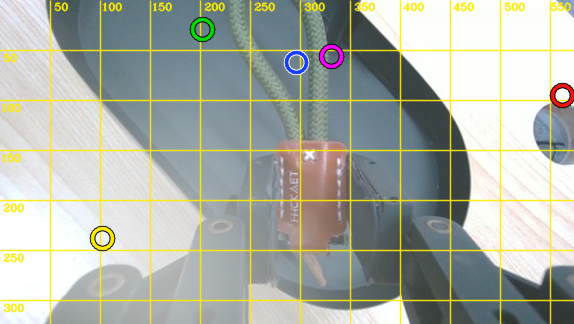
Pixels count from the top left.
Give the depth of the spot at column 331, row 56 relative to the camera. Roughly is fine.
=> 0.21 meters or so.
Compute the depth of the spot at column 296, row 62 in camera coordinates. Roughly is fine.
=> The camera is 0.21 meters from the spot at column 296, row 62.
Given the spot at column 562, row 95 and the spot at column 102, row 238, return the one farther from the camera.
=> The more distant is the spot at column 562, row 95.
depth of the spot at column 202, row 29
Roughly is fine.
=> Roughly 0.20 meters from the viewpoint.
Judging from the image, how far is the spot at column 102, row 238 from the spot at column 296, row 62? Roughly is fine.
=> They're about 0.17 meters apart.
